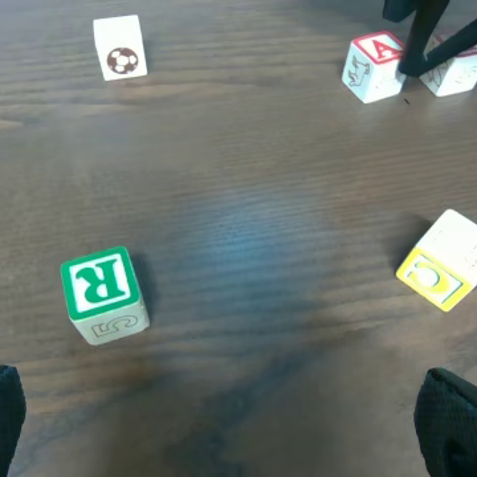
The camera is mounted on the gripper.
The breadth of the cube at pixel column 374, row 78 is about 1.3 inches.
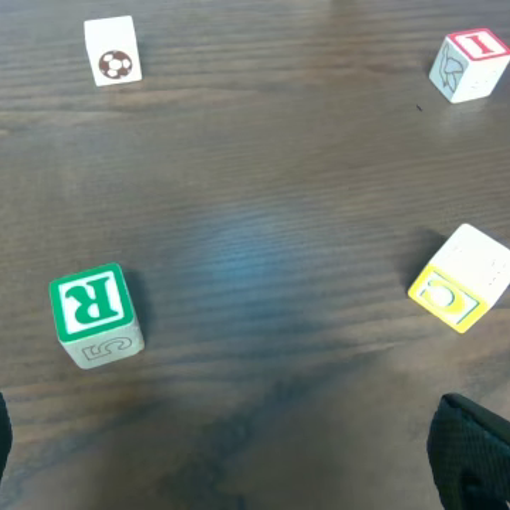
The breadth of the yellow-sided block at pixel column 444, row 296 is about 1.2 inches.
